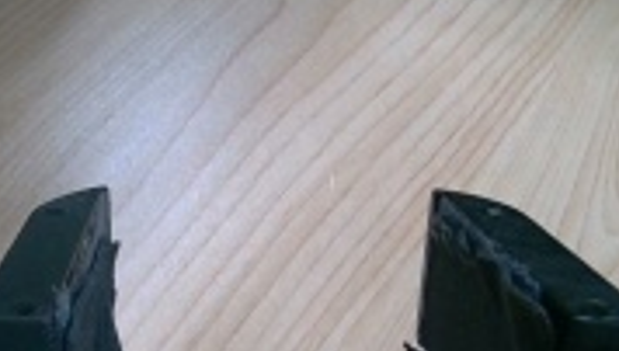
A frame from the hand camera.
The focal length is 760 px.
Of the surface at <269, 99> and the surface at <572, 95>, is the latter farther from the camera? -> yep
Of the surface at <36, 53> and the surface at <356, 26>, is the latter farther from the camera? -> yep
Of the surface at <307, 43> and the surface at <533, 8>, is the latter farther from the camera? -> yep
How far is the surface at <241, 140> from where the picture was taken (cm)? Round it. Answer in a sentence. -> That's 22 cm.
